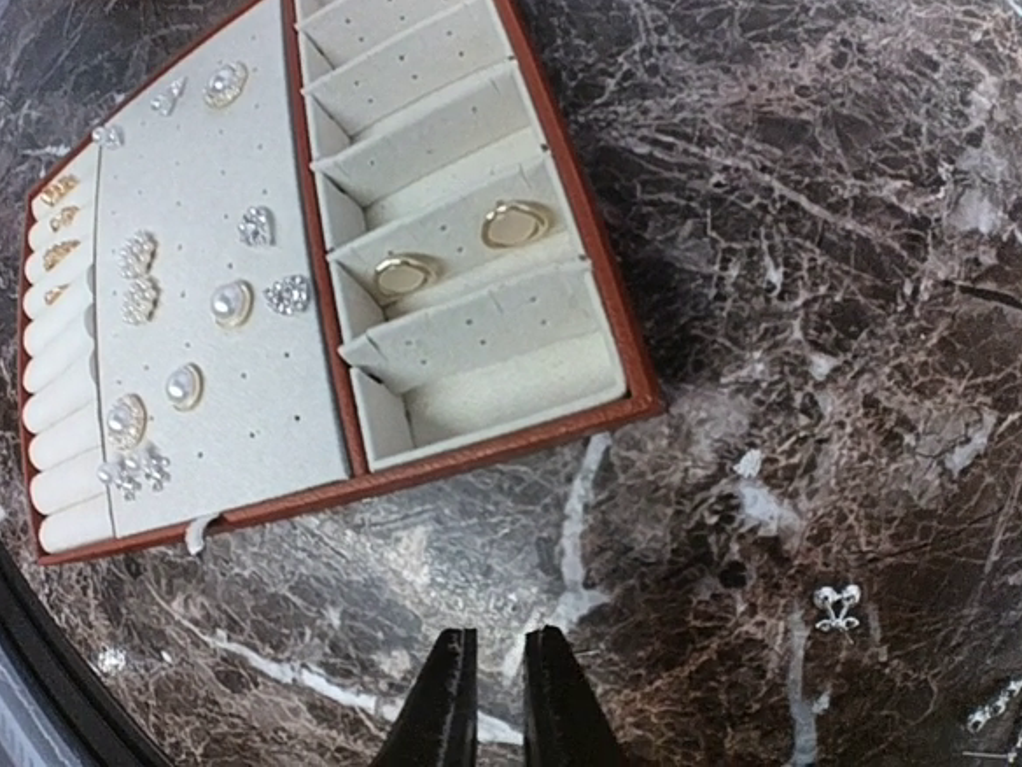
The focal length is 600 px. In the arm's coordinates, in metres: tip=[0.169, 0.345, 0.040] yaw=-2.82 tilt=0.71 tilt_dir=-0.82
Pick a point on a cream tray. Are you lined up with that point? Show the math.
Cream tray: pixel (322, 284)
Where the gripper would land if lowered straight down: (547, 611)
Error right in the picture ≈ -0.043 m
Error up in the picture ≈ 0.071 m
Picture right, in the arm's axes = (cos(yaw), sin(yaw)) = (cos(-2.82), sin(-2.82)) = (-0.949, -0.316)
Picture up, in the arm's axes = (-sin(yaw), cos(yaw)) = (0.316, -0.949)
Move = error right × picture right + error up × picture up = -0.043 × (-0.949, -0.316) + 0.071 × (0.316, -0.949) = (0.063, -0.054) m
Goal = tip + move = (0.169, 0.345) + (0.063, -0.054) = (0.232, 0.291) m
Distance to move = √(0.063² + (-0.054)²) = 0.083 m
Lined up (within 0.02 m)? 0.083 ≥ 0.02, so no
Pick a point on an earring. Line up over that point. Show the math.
Earring: pixel (517, 223)
Where the gripper would land if lowered straight down: (547, 611)
Error right in the picture ≈ -0.001 m
Error up in the picture ≈ 0.082 m
Picture right, in the arm's axes = (cos(yaw), sin(yaw)) = (cos(-2.82), sin(-2.82)) = (-0.949, -0.316)
Picture up, in the arm's axes = (-sin(yaw), cos(yaw)) = (0.316, -0.949)
Move = error right × picture right + error up × picture up = -0.001 × (-0.949, -0.316) + 0.082 × (0.316, -0.949) = (0.027, -0.078) m
Goal = tip + move = (0.169, 0.345) + (0.027, -0.078) = (0.196, 0.267) m
Distance to move = √(0.027² + (-0.078)²) = 0.083 m
Lined up before the move (within 0.02 m)? 0.083 ≥ 0.02, so no
